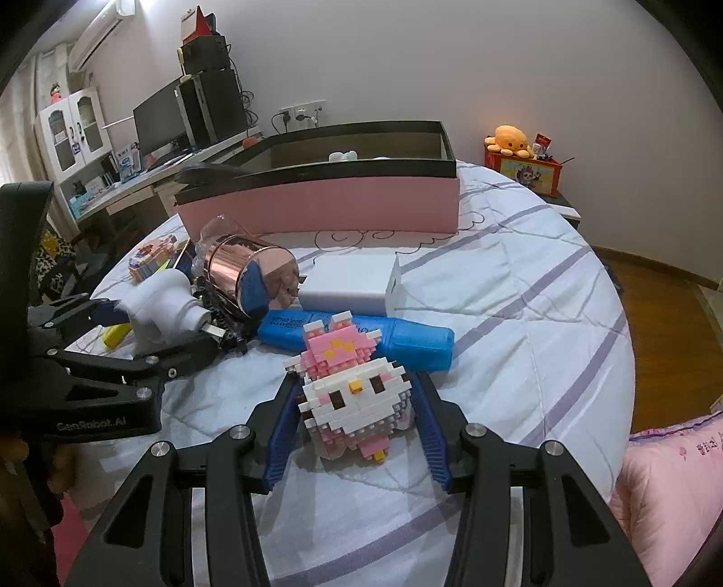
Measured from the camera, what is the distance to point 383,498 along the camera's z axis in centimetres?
8.4

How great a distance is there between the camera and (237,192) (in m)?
0.216

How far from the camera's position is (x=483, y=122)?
93.5 centimetres

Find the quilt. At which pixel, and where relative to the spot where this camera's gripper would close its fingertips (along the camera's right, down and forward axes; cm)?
(519, 316), offset (8.8, -3.3, 0.5)

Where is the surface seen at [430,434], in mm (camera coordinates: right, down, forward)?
(24, 41, 82)

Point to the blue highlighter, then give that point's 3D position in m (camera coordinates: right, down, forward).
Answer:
[406,339], at (0.022, 0.013, 0.120)

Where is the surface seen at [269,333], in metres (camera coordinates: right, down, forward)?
(-0.045, 0.012, 0.140)

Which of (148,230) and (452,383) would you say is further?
(148,230)

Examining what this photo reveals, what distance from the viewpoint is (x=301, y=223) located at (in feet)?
0.750

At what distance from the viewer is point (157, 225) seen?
1806mm

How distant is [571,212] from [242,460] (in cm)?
121.4

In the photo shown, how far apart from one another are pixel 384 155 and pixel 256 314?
1.064 ft

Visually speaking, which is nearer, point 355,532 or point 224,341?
point 355,532

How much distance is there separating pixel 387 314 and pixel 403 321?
1.2 cm

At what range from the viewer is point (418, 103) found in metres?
0.950

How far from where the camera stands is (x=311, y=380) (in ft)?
0.344

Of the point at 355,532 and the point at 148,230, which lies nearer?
the point at 355,532

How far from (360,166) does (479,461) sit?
0.624ft

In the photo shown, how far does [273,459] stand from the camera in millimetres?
68
